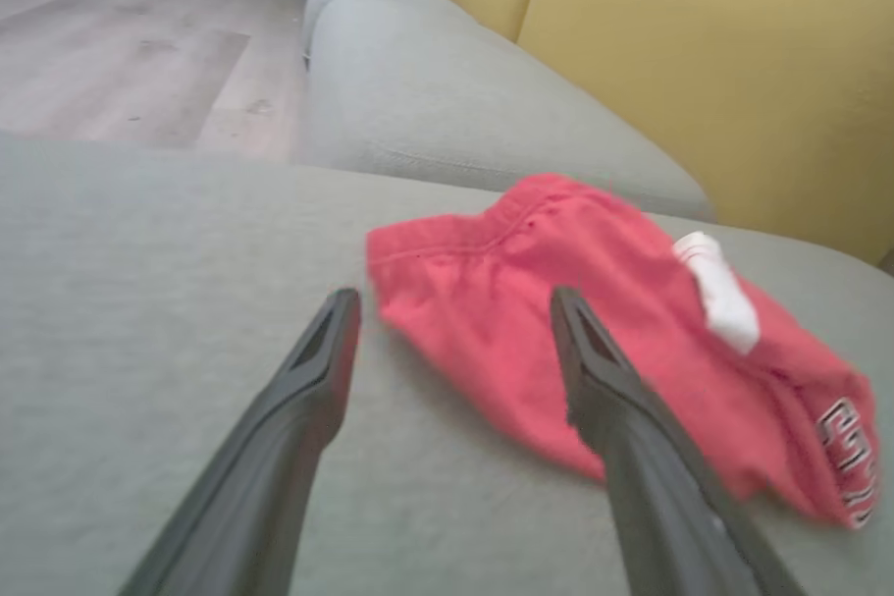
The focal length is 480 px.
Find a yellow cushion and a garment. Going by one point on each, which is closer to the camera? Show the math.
Yellow cushion: pixel (808, 77), depth ≈ 64.2 cm
Garment: pixel (772, 406), depth ≈ 18.9 cm
Compare the depths: 18.9 < 64.2
Closer: garment
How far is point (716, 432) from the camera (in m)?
0.180
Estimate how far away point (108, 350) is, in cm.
17.1
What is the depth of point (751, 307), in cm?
19.2
